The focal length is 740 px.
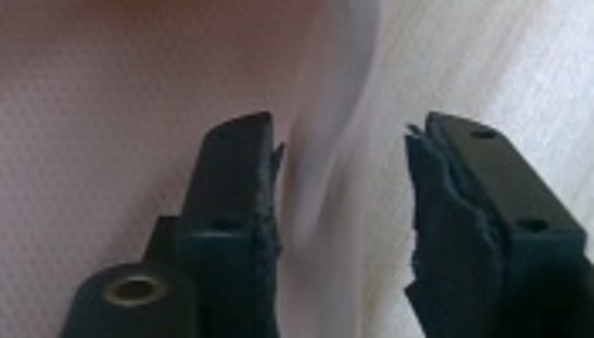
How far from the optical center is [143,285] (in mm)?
79

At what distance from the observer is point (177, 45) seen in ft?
0.483

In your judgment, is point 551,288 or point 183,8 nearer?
point 551,288

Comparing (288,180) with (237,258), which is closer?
(237,258)

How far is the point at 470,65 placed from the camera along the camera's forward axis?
149 mm

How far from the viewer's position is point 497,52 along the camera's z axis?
0.149m

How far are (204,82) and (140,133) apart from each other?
0.016 metres

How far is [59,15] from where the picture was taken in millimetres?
147

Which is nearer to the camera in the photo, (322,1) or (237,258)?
(237,258)

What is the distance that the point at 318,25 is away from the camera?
0.147m

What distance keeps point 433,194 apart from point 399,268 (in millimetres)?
48

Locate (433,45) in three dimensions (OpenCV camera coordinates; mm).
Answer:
(28, -25, 149)

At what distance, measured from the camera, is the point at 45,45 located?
0.481ft

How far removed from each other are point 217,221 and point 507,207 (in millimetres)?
33

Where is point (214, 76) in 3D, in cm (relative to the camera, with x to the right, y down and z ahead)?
(-1.6, -1.8, 14.7)

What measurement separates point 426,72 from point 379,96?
0.035 feet

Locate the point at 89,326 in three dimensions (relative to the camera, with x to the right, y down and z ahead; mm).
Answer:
(-20, 15, 71)

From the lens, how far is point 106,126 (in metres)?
0.146

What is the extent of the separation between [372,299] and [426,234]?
0.141ft

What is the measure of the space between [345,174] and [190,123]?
0.106ft

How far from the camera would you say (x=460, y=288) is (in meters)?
0.091
